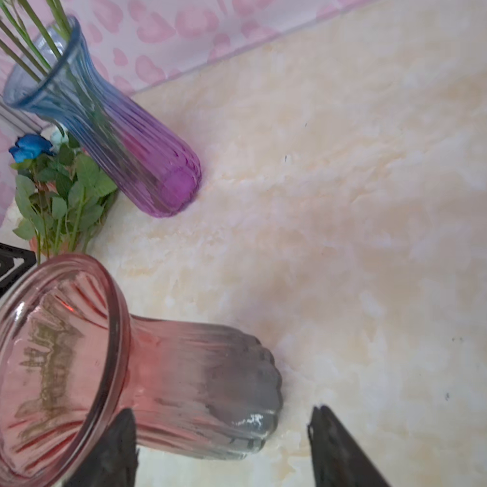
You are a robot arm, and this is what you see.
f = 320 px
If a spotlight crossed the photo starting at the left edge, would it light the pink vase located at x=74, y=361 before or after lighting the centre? Before.
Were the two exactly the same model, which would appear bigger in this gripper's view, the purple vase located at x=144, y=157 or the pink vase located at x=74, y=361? The pink vase.
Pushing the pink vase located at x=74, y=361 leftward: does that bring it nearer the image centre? No.
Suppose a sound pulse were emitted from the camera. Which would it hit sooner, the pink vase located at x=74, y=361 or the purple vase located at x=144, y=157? The pink vase.
